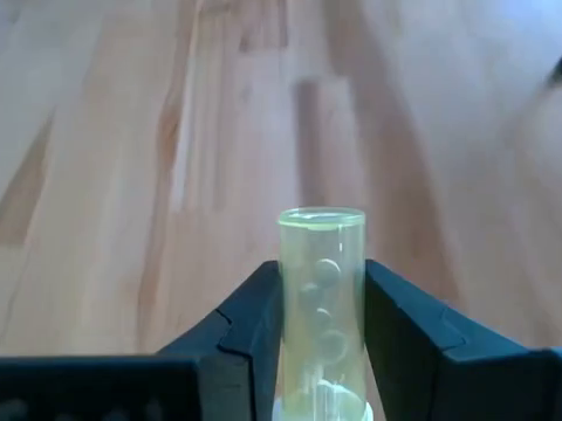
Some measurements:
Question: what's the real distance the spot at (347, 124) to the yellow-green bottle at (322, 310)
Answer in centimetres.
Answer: roughly 20.7 centimeters

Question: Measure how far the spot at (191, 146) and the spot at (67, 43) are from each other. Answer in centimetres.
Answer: roughly 18.0 centimeters

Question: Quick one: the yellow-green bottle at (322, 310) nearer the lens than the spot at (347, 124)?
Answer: yes

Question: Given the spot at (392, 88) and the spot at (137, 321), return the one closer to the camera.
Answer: the spot at (137, 321)

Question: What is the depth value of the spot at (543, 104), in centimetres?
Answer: roughly 27.4 centimeters

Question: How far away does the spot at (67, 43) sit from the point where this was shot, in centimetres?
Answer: roughly 34.5 centimeters

